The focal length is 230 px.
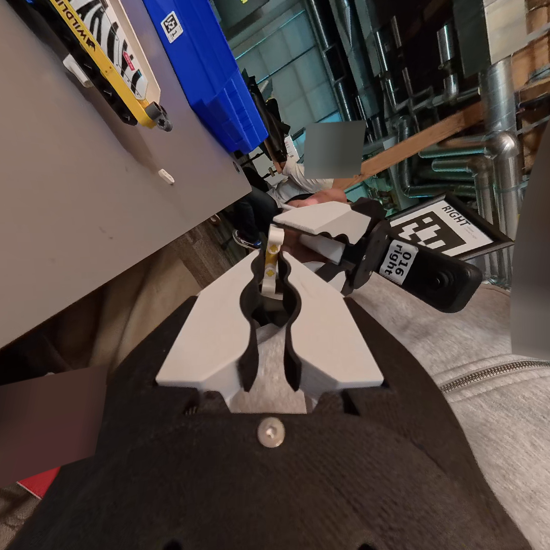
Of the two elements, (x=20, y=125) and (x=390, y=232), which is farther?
(x=390, y=232)

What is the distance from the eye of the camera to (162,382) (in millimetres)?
64

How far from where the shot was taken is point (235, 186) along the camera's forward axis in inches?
18.86

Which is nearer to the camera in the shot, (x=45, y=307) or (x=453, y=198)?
(x=45, y=307)

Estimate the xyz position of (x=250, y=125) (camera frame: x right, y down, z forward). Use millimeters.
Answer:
(-61, -371, 574)

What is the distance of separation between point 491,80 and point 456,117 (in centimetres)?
49.1

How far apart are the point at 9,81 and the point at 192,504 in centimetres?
19.0

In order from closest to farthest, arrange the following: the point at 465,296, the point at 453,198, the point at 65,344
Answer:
1. the point at 65,344
2. the point at 465,296
3. the point at 453,198

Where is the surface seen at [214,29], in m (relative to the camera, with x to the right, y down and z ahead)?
(-0.097, -0.395, 0.372)

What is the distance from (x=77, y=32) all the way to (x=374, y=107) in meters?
5.73

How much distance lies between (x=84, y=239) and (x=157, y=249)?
4.9 cm

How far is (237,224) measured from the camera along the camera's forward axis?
2.16 m

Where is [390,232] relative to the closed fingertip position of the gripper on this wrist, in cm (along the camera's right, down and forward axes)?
(11.8, -2.9, 8.3)

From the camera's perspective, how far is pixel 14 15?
0.430 feet

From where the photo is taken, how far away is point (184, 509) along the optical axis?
4.0 cm

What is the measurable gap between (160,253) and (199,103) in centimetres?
28.9

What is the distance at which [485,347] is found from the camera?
0.706 feet

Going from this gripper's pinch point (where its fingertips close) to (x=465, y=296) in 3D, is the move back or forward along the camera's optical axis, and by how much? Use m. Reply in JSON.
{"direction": "forward", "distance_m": 0.033}

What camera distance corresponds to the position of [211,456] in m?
0.05

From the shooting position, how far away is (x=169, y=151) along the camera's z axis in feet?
0.81

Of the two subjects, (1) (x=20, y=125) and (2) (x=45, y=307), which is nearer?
(2) (x=45, y=307)

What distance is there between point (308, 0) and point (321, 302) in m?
7.14

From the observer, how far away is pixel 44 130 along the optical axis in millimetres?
118

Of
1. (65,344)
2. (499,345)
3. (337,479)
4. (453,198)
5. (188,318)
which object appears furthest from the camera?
(453,198)

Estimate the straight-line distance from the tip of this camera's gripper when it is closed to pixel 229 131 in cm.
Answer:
44.1

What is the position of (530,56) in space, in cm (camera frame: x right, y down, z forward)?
(243.5, -208.8, 220.0)

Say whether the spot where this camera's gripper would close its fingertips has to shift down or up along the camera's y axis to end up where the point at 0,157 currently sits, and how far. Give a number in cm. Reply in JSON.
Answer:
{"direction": "up", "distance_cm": 3.4}
